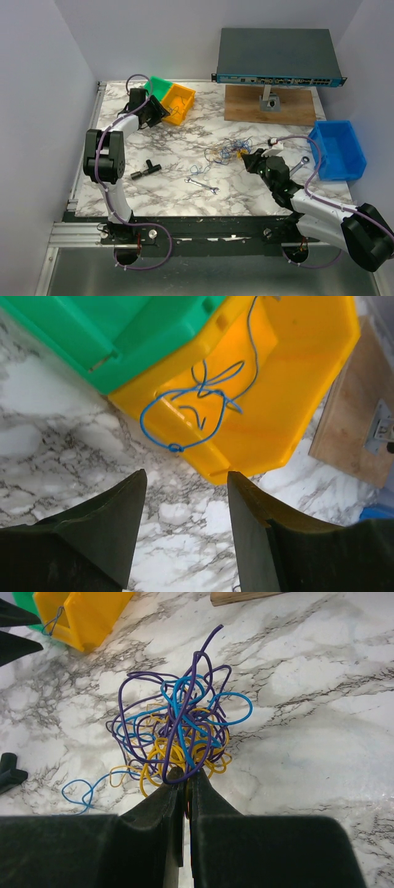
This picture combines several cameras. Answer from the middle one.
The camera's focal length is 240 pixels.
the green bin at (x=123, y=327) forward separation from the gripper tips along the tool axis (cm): 8.3
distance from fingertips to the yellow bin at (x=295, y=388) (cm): 12.8
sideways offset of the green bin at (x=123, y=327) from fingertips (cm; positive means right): -4.4
